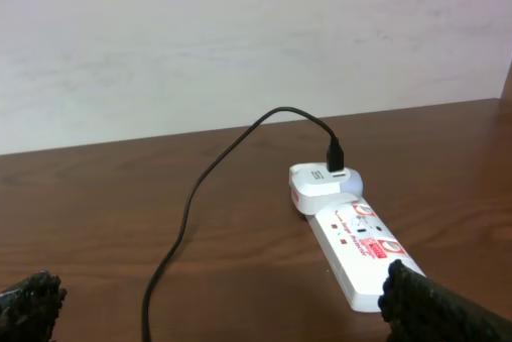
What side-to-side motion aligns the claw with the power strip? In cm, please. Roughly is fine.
13 right
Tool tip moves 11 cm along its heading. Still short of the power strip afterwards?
Yes
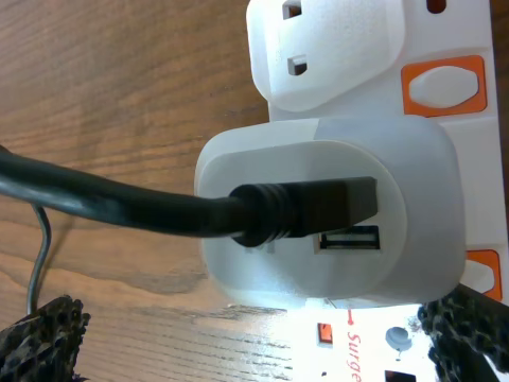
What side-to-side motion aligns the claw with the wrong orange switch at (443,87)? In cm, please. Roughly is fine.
6 right
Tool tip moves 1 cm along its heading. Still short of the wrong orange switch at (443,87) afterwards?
Yes
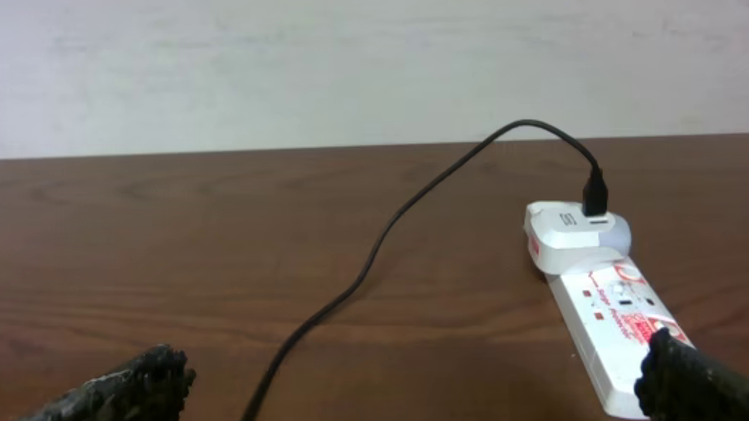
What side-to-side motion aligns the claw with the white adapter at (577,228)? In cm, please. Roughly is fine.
12 right
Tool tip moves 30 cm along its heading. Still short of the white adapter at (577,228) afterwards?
No
